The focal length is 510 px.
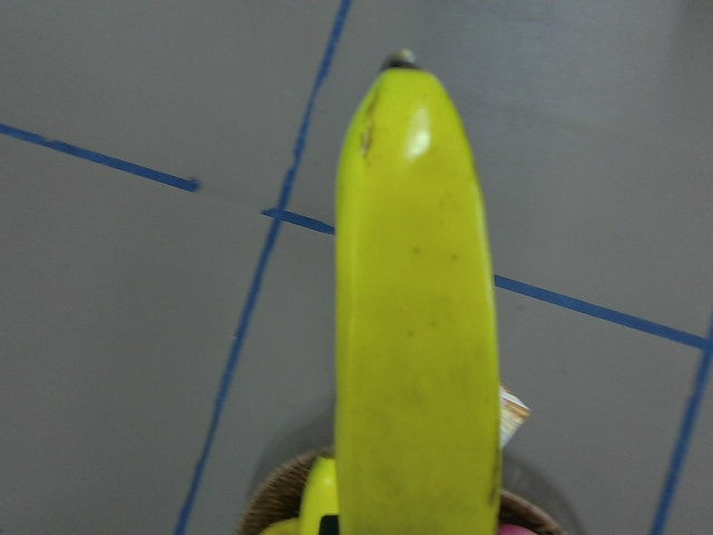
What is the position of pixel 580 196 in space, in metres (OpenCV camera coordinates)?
(0.201, -0.062, 0.464)

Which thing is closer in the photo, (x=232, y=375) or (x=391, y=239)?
(x=391, y=239)

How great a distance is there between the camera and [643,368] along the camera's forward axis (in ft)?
1.469

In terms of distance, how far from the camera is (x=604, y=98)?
18.37 inches

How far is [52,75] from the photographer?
1.796 feet

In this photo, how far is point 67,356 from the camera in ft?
1.721

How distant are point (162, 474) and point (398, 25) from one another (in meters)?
0.493

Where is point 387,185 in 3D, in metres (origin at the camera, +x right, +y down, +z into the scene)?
(0.006, -0.017, 0.109)

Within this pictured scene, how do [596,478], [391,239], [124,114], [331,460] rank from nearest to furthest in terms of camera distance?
[391,239], [331,460], [596,478], [124,114]

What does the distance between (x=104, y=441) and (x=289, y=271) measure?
25.3cm

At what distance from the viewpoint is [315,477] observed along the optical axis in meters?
0.393

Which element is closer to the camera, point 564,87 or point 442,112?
point 442,112

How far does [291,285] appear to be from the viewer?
1.628 feet

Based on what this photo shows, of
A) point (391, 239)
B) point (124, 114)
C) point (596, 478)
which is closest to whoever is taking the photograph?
point (391, 239)

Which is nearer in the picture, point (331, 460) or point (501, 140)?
point (331, 460)

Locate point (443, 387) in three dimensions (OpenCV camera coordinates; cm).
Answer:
(1.8, 2.5, 10.6)

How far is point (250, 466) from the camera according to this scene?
1.609ft

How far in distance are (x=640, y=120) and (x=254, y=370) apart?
1.387 ft

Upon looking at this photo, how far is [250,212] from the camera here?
50.7 cm

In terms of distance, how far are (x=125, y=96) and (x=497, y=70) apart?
37.5 centimetres

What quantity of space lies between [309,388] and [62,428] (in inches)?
10.20

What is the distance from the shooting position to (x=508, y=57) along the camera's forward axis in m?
0.481

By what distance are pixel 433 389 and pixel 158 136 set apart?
49.9 centimetres
